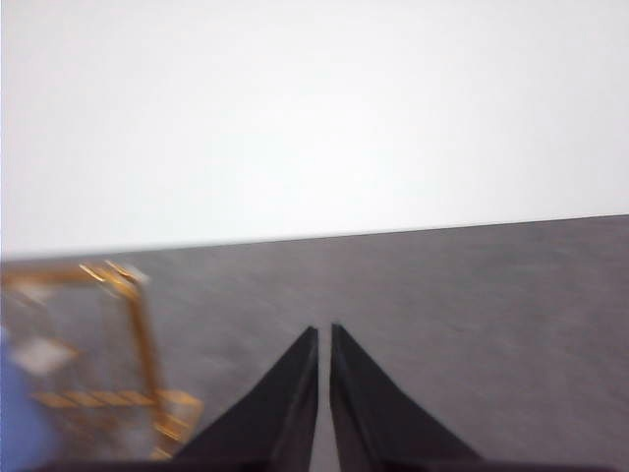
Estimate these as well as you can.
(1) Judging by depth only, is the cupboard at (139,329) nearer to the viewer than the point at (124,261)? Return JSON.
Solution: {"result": true}
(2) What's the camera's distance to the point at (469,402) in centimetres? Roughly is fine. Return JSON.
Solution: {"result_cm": 39}
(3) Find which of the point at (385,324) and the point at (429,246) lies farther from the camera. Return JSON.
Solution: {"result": "point at (429,246)"}
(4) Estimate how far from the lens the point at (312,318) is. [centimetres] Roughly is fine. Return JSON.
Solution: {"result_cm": 54}
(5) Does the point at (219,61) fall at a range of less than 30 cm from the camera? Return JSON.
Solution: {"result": false}
